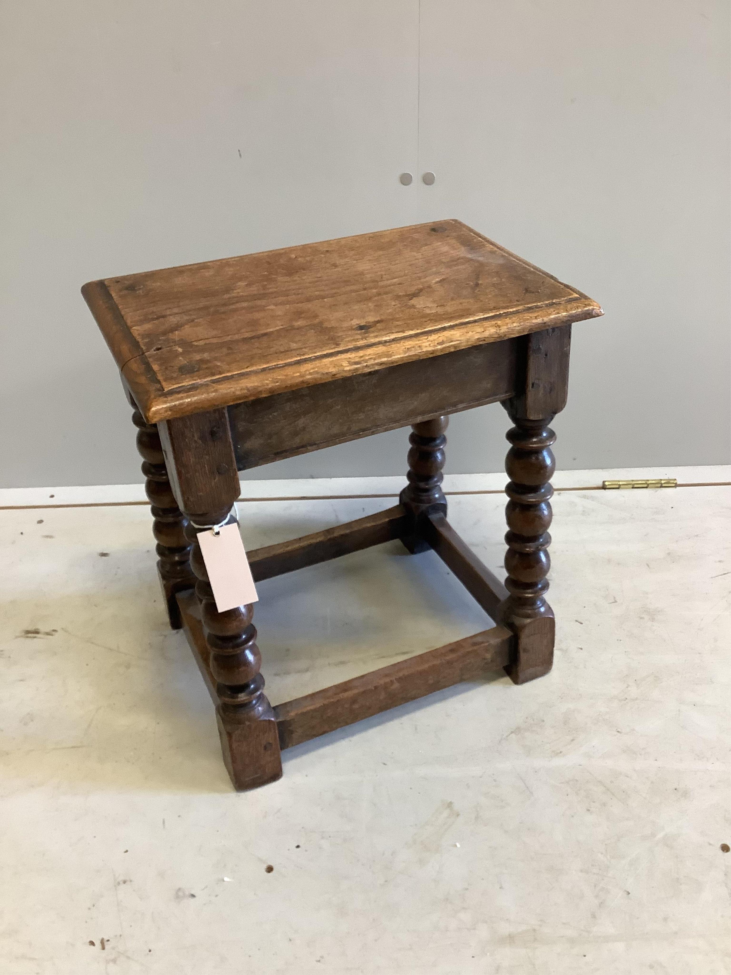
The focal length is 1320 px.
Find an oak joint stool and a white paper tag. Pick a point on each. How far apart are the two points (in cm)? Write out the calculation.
Oak joint stool: at (328, 392), depth ≈ 110.1 cm
White paper tag: at (227, 567), depth ≈ 111.5 cm
Offset in the image plane ≈ 17.0 cm
Depth offset = 111.5 - 110.1 = 1.4 cm
Straight-line distance = sqrt(offset in the image plane^2 + depth offset^2) = sqrt(17.0^2 + 1.4^2) = 17.1 cm
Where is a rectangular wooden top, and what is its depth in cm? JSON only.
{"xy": [320, 314], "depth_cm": 112.5}
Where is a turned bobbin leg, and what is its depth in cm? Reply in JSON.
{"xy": [230, 626], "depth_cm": 115.2}
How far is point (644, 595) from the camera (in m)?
1.447
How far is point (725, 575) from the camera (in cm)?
147.3
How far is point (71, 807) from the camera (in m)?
1.219
